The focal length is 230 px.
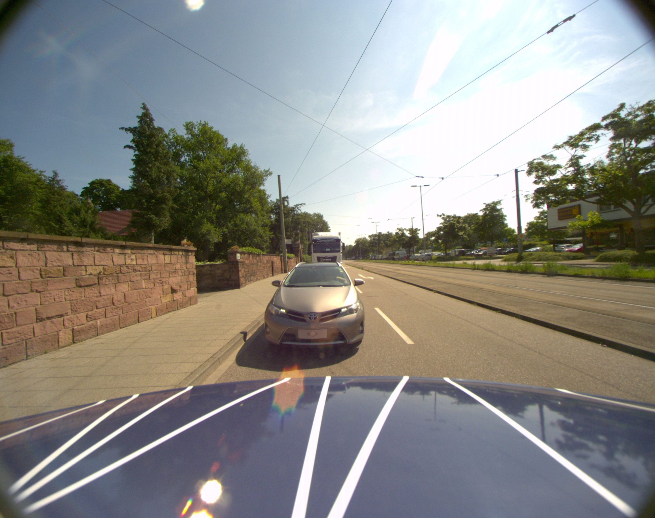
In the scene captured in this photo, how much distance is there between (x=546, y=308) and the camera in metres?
6.21

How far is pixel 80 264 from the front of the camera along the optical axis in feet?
14.3

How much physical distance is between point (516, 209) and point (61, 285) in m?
34.8

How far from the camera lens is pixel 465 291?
31.3 feet

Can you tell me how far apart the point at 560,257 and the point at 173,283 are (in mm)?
30225

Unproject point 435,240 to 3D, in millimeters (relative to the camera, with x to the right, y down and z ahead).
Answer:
(20246, -4070, 43807)

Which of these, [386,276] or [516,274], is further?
[386,276]

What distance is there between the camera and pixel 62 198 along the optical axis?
84.3 feet

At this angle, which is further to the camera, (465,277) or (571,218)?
(571,218)

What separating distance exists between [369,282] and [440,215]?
1505 inches

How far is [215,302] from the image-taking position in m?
9.23

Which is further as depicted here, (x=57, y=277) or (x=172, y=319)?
(x=172, y=319)

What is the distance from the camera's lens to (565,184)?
1748 cm

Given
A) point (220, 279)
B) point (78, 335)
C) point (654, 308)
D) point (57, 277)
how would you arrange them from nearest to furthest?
1. point (57, 277)
2. point (78, 335)
3. point (654, 308)
4. point (220, 279)

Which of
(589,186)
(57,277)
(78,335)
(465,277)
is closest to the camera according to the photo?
(57,277)

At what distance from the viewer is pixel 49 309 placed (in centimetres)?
385

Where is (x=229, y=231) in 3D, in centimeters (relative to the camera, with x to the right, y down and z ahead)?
(-1238, -376, 2865)

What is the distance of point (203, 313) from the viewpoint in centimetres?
727

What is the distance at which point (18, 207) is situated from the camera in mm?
27458

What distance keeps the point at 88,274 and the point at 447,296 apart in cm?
1024

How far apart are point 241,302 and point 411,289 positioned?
25.6ft

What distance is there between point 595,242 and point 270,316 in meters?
33.7

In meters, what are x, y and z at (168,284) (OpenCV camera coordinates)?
(-4.68, 0.66, 6.71)
